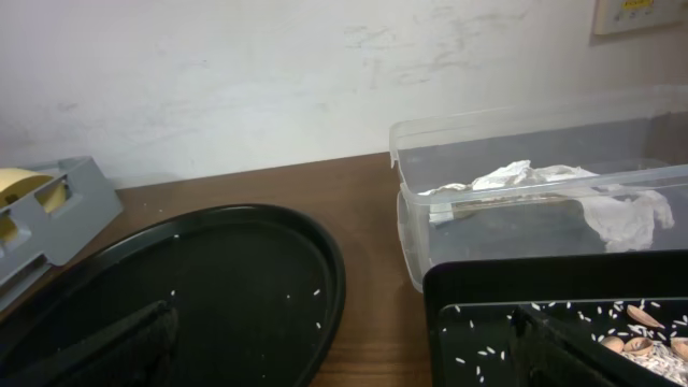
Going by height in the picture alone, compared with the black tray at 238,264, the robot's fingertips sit lower.
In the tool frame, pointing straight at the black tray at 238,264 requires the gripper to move down.
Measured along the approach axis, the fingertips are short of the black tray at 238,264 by 259mm.
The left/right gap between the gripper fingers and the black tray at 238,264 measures 120mm to the left.
